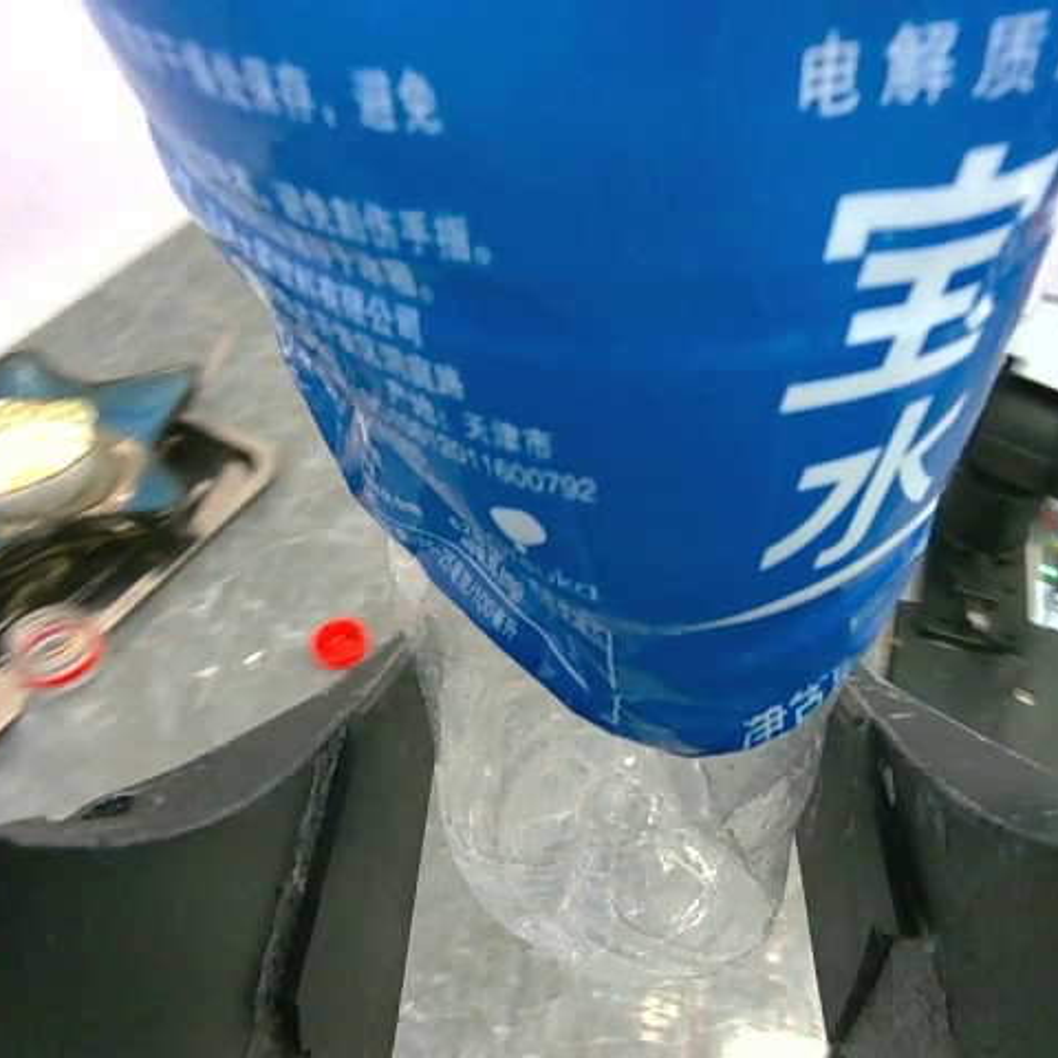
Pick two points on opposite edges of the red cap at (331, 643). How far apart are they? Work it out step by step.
Real size ≈ 3.2 cm
Edge pixels: (311, 643), (369, 643)
Size in pixels = 369 - 311 = 58 px
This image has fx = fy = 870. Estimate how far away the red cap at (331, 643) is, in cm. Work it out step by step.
Distance from the camera = focal length * real size / size in pixels = 870 * 3.2 / 58 = 48.0 cm
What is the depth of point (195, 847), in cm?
6.3
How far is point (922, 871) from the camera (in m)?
0.082
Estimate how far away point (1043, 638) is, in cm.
53.5
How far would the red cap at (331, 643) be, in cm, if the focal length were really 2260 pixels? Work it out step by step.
Distance from the camera = focal length * real size / size in pixels = 2260 * 3.2 / 58 = 124.7 cm
